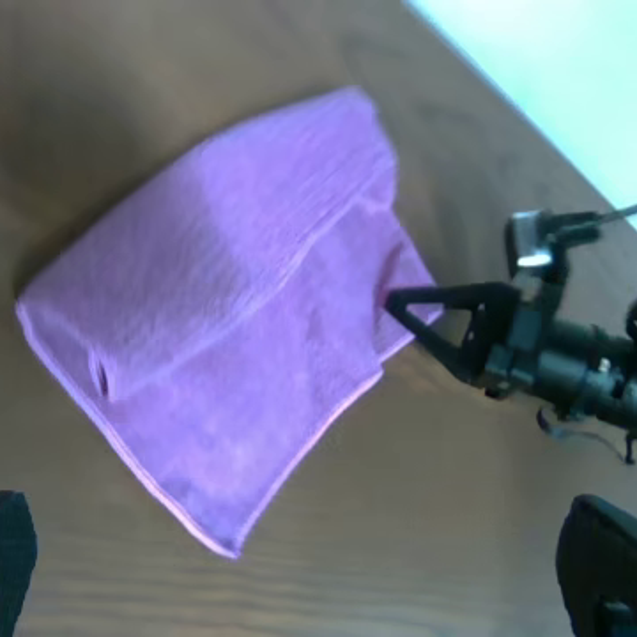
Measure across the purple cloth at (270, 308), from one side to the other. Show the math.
True span ≈ 17.8 cm
Edges: (157, 178), (351, 401)
Span in the image = √((351 − 157)² + (401 − 178)²) = 296 px
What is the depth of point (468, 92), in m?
0.563
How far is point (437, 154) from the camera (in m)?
0.512
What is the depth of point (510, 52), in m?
0.591
